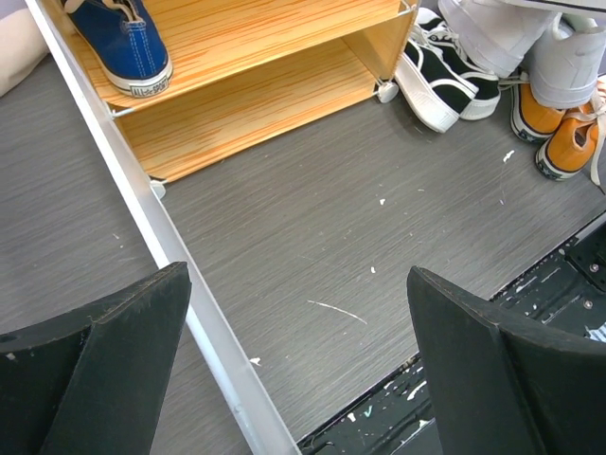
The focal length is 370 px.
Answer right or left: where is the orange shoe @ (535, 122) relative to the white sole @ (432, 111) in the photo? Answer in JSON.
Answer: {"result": "right"}
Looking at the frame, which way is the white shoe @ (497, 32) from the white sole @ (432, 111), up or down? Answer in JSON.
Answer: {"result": "up"}
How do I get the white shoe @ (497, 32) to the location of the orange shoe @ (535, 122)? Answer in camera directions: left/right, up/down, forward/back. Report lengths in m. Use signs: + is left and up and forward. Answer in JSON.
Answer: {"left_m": -0.079, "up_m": -0.121, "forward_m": 0.037}
